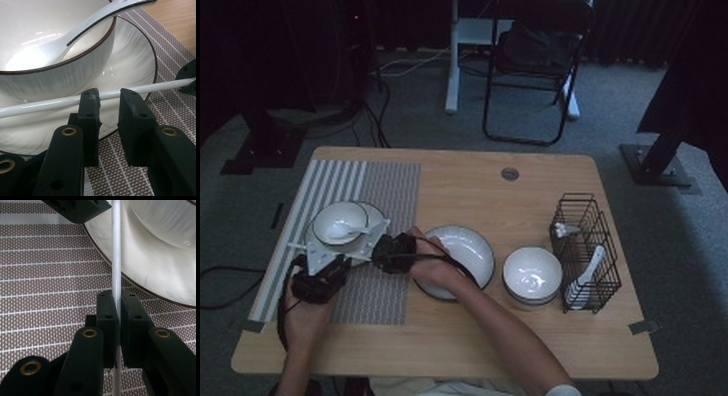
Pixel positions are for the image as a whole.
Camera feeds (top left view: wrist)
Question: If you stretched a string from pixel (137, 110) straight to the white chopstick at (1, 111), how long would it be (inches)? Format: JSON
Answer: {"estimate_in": 2.8}

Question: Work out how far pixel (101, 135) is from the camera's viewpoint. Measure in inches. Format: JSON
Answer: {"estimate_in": 4.6}

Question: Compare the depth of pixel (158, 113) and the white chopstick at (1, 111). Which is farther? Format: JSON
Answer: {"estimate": "pixel (158, 113)"}

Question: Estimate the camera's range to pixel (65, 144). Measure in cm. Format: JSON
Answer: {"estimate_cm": 6.1}

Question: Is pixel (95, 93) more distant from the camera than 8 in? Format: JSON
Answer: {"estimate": false}

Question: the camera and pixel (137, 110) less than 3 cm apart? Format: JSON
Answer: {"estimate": false}

